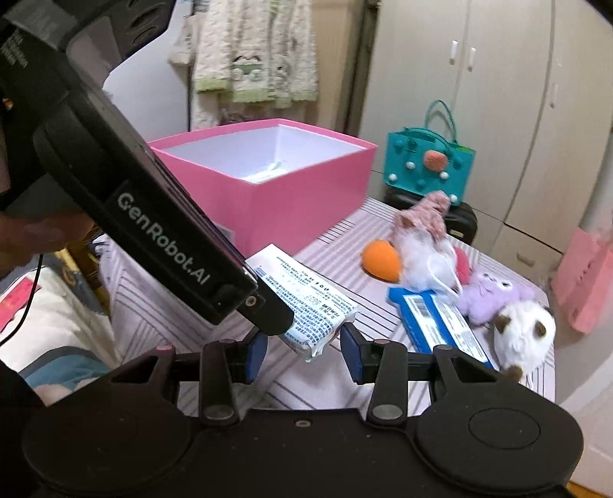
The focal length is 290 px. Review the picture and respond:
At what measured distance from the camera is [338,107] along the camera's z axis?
119.0cm

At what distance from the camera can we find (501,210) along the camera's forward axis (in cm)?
95.5

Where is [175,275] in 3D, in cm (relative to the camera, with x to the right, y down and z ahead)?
(-3.9, 0.3, 8.2)

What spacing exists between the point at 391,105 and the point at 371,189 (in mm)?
388

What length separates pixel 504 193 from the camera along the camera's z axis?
0.912 metres

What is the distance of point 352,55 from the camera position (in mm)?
1061

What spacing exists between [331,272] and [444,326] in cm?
14.5

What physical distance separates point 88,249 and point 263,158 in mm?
935

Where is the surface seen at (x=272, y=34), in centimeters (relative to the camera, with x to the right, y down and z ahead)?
(-12.4, -92.9, 85.5)

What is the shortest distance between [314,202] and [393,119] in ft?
2.978

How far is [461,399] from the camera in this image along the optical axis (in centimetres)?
5.4

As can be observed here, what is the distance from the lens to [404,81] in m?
0.897

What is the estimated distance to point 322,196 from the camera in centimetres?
35.0

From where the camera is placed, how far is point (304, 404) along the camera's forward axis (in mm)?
204

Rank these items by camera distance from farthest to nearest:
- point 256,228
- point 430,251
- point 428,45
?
point 428,45 → point 430,251 → point 256,228

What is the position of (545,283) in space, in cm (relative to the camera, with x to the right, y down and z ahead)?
(103.3, 7.3, 88.5)

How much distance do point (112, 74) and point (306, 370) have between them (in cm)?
155.5

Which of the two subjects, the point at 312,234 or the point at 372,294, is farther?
the point at 312,234

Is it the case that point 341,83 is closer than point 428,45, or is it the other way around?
point 428,45

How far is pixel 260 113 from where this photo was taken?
1.262m

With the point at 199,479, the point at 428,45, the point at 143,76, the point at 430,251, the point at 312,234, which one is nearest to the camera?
the point at 199,479

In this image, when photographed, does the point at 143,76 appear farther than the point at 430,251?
Yes

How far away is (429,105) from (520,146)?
1.315 feet
